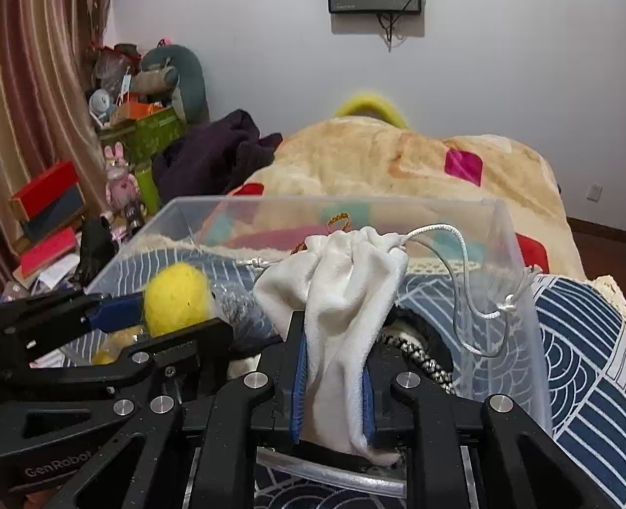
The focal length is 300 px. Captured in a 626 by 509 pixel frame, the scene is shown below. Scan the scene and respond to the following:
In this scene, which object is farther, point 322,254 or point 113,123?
point 113,123

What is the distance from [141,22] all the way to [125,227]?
4.967ft

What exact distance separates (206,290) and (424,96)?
1391 millimetres

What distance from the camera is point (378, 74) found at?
118.9 cm

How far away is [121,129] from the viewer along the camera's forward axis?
1229mm

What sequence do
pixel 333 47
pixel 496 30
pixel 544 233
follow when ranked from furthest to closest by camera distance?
1. pixel 333 47
2. pixel 496 30
3. pixel 544 233

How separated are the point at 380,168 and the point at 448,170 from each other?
14.1 cm

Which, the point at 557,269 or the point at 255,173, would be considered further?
the point at 255,173

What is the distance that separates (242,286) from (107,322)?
0.429 feet

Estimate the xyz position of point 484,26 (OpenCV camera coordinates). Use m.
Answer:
(0.714, -0.964, 0.864)

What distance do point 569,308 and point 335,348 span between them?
17.7cm

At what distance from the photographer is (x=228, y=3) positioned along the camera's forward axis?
1120mm

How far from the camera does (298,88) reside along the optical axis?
134.8 centimetres

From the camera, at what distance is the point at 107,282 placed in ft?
0.59

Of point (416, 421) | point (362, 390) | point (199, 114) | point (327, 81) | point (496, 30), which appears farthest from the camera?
point (199, 114)

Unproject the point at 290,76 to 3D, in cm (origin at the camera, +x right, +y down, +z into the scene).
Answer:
(-11.9, -87.6, 131.9)

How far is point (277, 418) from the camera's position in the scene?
0.07m

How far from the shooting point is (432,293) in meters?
0.21

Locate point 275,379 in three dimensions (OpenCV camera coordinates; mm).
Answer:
(-11, 35, 81)

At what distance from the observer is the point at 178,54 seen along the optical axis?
50.64 inches

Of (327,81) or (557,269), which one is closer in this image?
(557,269)

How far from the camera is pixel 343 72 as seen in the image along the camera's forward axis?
48.54 inches

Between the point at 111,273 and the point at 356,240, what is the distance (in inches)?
6.86
